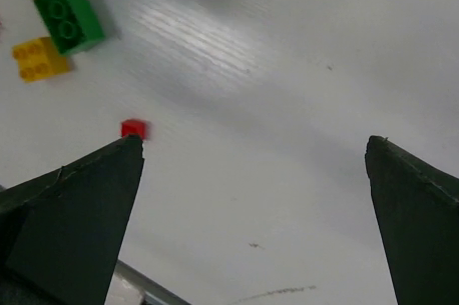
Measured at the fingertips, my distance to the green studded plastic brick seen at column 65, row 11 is 21.7 centimeters.
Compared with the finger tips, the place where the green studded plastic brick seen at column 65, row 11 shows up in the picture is higher.
